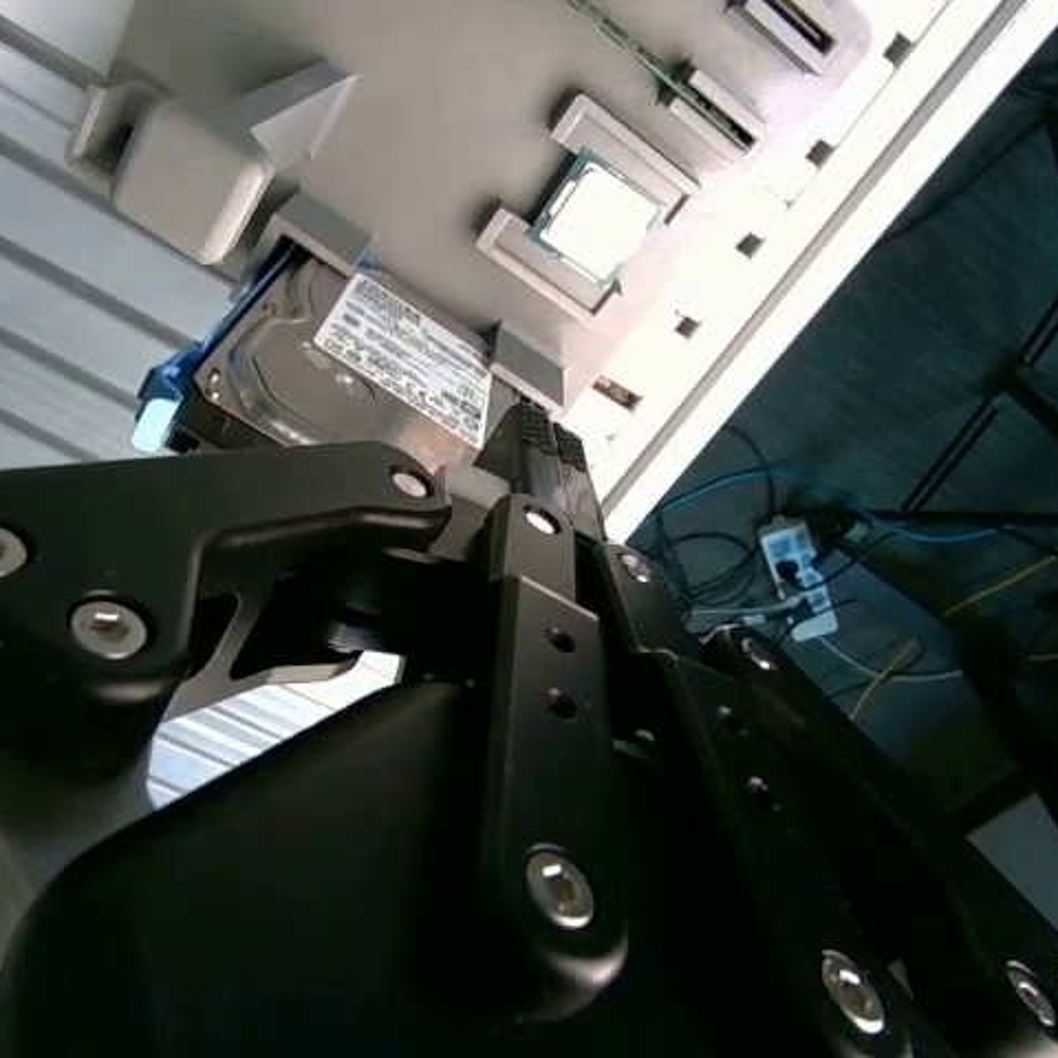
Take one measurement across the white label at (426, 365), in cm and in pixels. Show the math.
True span: about 6.2 cm
Opposite edges: (336, 307), (488, 405)
Apparent span = sqrt((488 - 336)^2 + (405 - 307)^2) = 181 px
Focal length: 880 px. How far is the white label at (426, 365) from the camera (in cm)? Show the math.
Depth = focal length * true span / apparent span = 880 * 6.2 / 181 = 30.1 cm
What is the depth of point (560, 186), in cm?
31.6
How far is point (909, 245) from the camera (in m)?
1.120
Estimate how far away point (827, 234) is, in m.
0.339
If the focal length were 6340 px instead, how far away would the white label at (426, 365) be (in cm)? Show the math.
Depth = focal length * true span / apparent span = 6340 * 6.2 / 181 = 217.2 cm
